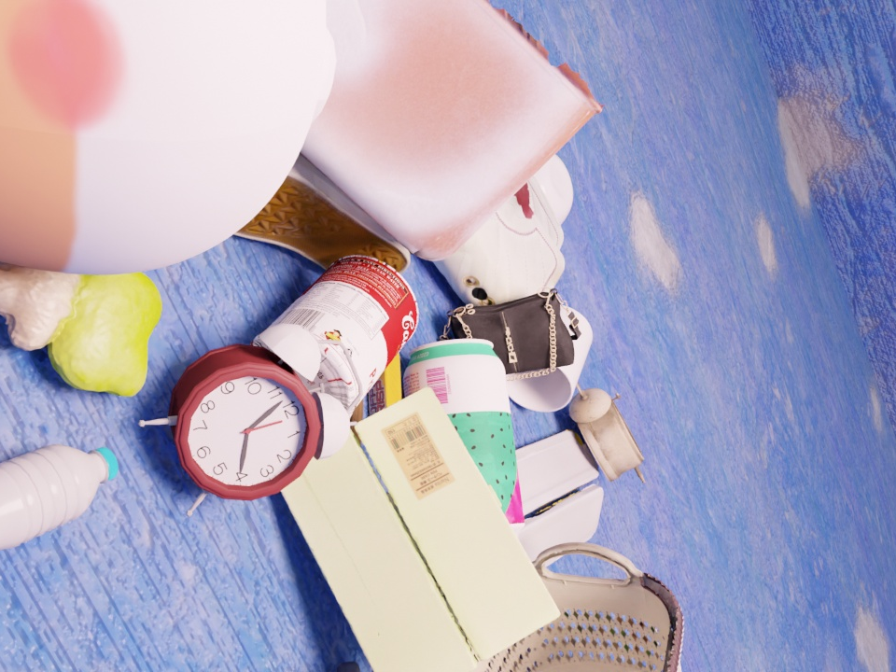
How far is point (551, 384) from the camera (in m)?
0.846
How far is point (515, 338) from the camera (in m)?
0.774
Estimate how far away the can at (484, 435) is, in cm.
72.9
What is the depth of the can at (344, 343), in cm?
63.7
